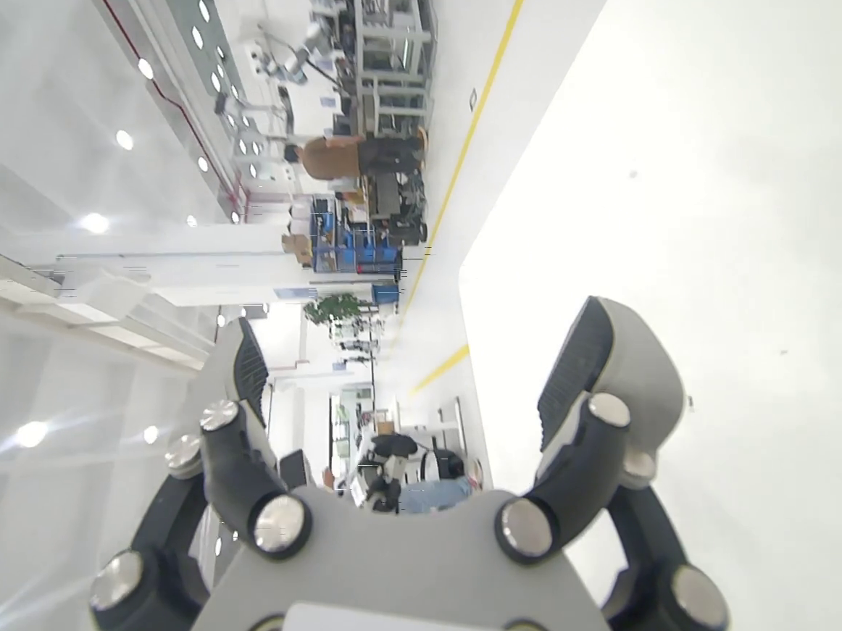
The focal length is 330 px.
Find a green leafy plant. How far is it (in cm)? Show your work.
Pixel: (338, 306)
Edges: (305, 314), (359, 302)
Size in the image = √((359 − 305)² + (314 − 302)²) = 55 px
Actual size ≈ 111.7 cm
Distance = focal length × actual size ÷ size in the image = 330 × 111.7 ÷ 55 = 670.2 cm
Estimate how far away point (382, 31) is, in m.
3.193
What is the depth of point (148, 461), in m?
4.774
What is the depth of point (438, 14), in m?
3.249
